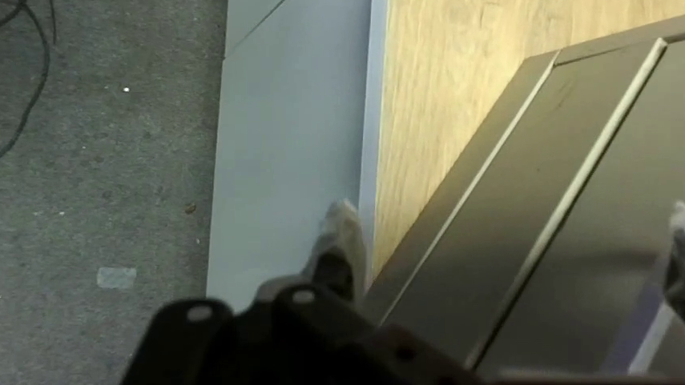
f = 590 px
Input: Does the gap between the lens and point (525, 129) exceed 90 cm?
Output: No.
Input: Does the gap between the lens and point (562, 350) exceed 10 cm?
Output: Yes.
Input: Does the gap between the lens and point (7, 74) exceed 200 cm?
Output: No.
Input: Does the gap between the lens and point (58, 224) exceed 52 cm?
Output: Yes.
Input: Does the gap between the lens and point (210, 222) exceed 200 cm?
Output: No.
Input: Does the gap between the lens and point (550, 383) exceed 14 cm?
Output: No.
